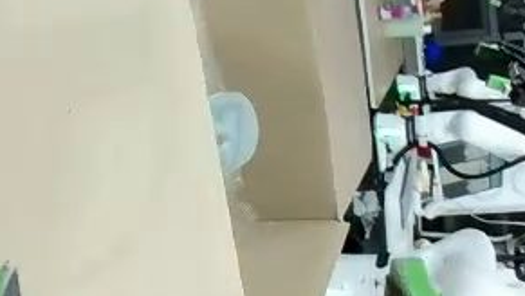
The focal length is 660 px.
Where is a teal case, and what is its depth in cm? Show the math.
Location: (235, 134)
Opposite edges: (230, 92), (243, 168)
Size in the image = sqrt((243 - 230)^2 + (168 - 92)^2) = 77 px
Physical size ≈ 6.0 cm
Depth = focal length * physical size / size in the image = 660 * 6.0 / 77 = 51.4 cm
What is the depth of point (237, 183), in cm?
57.9
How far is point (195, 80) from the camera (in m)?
0.297
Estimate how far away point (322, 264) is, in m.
0.485
